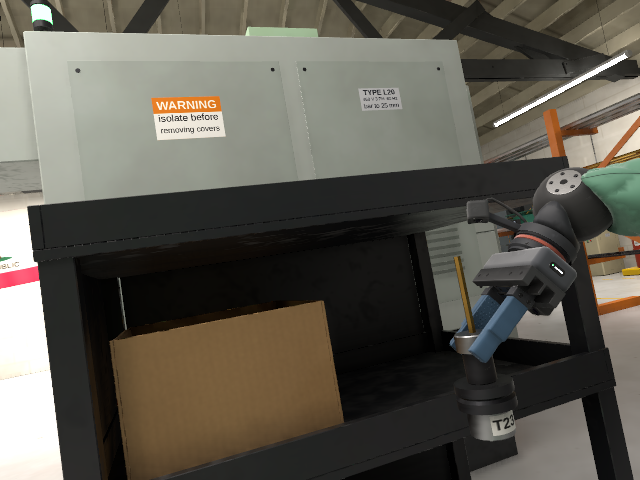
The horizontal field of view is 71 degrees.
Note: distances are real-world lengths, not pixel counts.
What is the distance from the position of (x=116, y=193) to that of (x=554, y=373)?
114.7 cm

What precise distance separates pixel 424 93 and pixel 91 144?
3.696 ft

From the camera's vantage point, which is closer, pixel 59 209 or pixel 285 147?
pixel 59 209

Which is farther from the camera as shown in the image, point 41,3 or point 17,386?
point 17,386

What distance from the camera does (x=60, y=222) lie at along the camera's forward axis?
48.0 centimetres

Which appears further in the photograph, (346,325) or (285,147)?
(285,147)

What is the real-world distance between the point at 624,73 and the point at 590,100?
3.373 ft

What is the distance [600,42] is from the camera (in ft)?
21.40

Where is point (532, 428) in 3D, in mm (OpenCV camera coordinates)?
(874, 775, 1846)

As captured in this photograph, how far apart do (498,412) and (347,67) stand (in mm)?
1343

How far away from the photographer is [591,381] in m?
0.68

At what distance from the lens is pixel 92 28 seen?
5691 mm

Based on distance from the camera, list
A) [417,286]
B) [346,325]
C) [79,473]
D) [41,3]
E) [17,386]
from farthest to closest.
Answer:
[17,386]
[41,3]
[417,286]
[346,325]
[79,473]

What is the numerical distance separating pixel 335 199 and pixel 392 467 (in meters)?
0.77

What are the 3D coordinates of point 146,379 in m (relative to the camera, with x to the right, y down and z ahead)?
(-0.206, 0.166, 0.533)

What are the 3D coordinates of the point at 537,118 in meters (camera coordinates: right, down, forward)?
(4.114, -2.298, 8.493)

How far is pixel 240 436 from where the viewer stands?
21.99 inches

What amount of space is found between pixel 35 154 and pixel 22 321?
709.1cm

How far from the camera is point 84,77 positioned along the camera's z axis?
50.25 inches

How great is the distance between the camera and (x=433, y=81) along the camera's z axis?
1.67 meters

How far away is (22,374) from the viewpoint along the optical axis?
6945 millimetres

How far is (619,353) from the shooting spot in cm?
270.4

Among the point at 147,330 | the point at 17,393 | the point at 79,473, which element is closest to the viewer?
the point at 79,473
